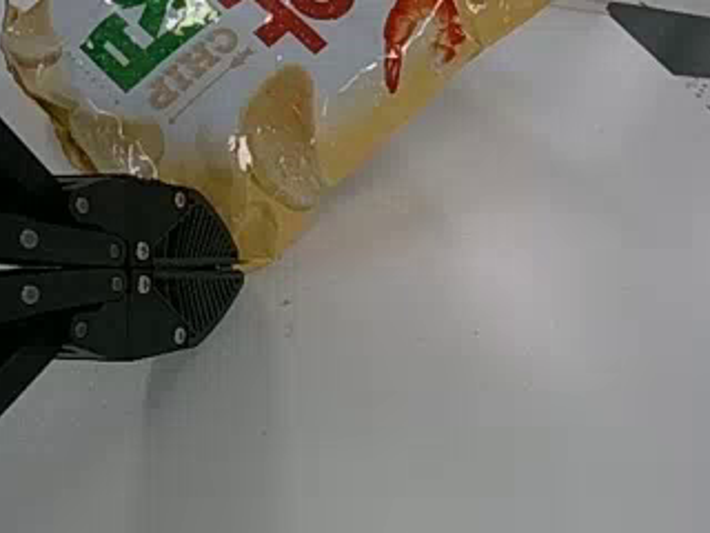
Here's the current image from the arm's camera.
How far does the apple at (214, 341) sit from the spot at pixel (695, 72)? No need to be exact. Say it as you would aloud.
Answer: Can't see any apple
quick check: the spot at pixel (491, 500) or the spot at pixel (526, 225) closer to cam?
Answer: The spot at pixel (491, 500)
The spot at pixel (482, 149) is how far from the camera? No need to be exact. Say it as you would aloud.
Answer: Two hundred ninety-five millimetres
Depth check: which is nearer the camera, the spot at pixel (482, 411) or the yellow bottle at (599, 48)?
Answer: No yellow bottle in this image
